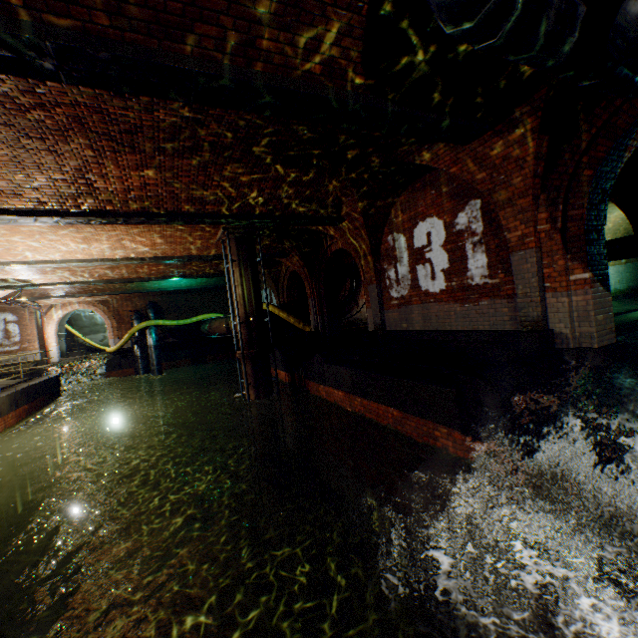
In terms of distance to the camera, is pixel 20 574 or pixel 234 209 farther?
pixel 20 574

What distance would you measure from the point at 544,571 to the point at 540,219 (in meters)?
5.54

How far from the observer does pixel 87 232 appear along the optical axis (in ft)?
31.3

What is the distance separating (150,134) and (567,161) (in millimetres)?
6908

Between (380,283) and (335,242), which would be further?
(335,242)

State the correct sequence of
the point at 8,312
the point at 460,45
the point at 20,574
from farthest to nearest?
the point at 8,312 → the point at 20,574 → the point at 460,45

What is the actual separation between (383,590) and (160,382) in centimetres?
1815

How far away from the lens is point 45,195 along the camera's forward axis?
641 cm

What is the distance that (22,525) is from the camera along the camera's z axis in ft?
36.1

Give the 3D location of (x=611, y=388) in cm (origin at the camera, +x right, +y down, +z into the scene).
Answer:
(427, 101, 466)

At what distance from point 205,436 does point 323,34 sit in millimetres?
20691

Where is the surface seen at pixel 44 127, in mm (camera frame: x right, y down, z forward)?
(-4036, -2820, 4688)

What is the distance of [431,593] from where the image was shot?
6328 millimetres

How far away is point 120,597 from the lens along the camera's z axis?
28.0 feet

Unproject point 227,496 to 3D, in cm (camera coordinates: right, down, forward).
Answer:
(-360, 702, 1259)

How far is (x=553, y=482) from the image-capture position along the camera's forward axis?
411 centimetres

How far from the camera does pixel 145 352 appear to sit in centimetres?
2202

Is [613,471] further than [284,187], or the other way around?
[284,187]

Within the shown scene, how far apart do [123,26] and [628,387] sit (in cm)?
755

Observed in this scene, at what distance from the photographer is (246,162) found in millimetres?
6520

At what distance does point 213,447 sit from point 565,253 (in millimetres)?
17973

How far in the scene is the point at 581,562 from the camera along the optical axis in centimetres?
392

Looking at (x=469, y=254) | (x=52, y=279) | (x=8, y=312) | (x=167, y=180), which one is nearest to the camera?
(x=167, y=180)
